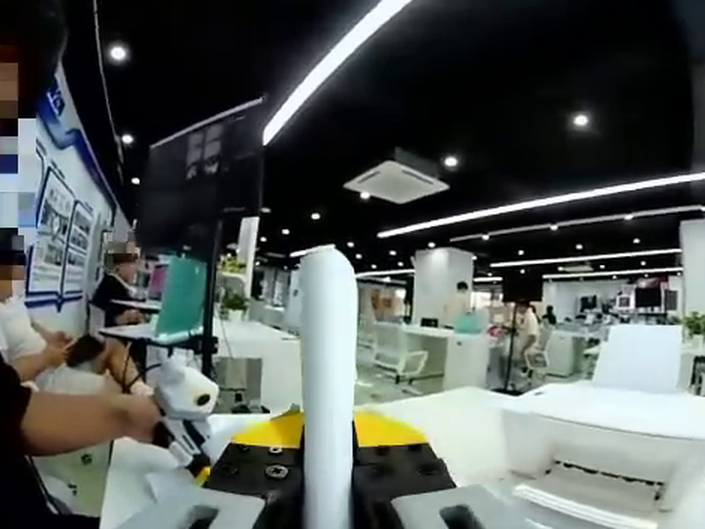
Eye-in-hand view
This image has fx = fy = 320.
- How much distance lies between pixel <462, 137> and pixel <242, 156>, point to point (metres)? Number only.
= 2.87
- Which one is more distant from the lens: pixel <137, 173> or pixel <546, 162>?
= pixel <137, 173>
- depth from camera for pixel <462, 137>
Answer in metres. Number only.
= 3.03
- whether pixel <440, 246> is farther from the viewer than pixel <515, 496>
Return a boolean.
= true
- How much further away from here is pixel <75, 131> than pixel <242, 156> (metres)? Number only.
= 1.13
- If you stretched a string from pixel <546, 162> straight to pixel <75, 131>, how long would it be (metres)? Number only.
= 5.08
